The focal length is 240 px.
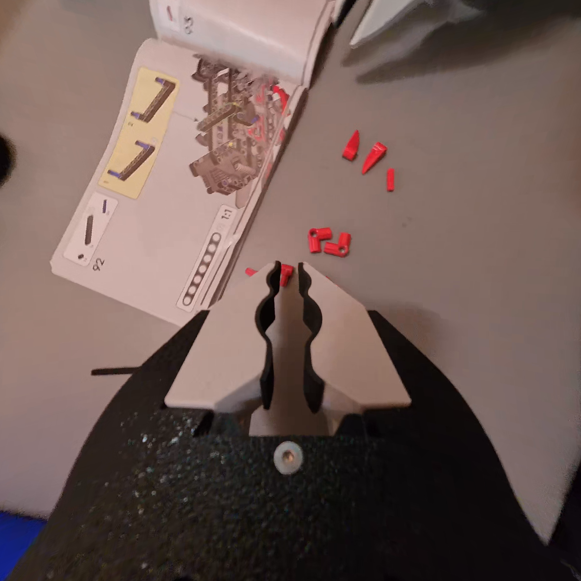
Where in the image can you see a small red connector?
[285,272]

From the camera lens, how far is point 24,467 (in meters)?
0.169

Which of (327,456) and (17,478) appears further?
(17,478)

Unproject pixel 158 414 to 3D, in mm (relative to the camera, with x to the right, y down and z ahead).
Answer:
(-33, 31, 62)

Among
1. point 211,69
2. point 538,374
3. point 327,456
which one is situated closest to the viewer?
point 327,456

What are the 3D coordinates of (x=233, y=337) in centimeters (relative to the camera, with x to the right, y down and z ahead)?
(-2.0, 1.6, 8.4)

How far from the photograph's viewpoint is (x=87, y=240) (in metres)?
0.181

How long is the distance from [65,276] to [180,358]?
0.172 meters

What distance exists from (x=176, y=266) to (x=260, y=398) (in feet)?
0.446

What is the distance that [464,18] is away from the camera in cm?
18.3

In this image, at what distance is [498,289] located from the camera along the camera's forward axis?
162mm

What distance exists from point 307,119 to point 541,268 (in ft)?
0.631

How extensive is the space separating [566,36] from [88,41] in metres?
0.366

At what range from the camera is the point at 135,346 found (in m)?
0.173

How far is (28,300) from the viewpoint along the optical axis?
18.1 cm

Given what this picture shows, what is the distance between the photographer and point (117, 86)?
194 millimetres

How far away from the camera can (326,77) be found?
0.607 feet

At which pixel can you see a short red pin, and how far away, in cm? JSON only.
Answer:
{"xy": [390, 179], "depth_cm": 17.0}

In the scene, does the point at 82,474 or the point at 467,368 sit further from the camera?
the point at 467,368
